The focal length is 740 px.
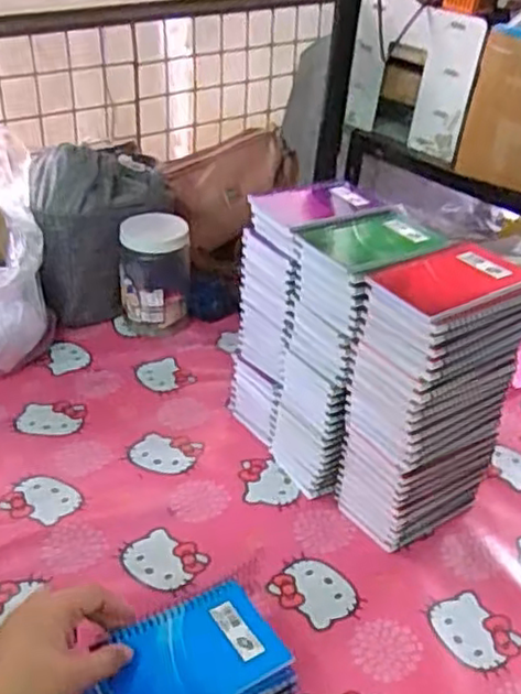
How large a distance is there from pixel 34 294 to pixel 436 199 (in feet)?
3.366

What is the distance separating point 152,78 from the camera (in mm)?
1199

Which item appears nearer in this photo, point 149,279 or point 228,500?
point 228,500

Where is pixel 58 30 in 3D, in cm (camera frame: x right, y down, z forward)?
(-28.1, -43.5, 104.6)

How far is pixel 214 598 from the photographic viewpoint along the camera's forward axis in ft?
1.870

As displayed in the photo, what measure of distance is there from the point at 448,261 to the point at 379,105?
751mm

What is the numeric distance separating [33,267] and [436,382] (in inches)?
22.43

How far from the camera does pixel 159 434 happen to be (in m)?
0.895

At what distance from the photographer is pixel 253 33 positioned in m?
1.290

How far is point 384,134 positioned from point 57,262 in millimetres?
682

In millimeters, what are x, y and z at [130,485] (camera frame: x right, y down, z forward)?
(-149, 159, 824)

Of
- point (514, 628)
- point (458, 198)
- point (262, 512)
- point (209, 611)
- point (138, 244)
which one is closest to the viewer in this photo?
point (209, 611)

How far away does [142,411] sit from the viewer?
3.084 feet

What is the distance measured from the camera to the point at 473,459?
30.00 inches

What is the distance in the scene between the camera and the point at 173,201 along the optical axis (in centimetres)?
108.2

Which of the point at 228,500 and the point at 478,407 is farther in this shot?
the point at 228,500

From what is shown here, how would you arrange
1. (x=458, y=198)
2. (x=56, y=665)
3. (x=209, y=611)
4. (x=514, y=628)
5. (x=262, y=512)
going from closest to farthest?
(x=56, y=665) → (x=209, y=611) → (x=514, y=628) → (x=262, y=512) → (x=458, y=198)

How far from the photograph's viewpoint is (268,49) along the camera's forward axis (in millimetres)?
1314

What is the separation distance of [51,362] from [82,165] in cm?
27.5

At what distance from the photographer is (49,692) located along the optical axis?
17.65 inches

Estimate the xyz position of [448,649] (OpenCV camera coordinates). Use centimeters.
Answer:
(17.2, 27.9, 66.9)

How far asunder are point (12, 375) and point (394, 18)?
33.61 inches
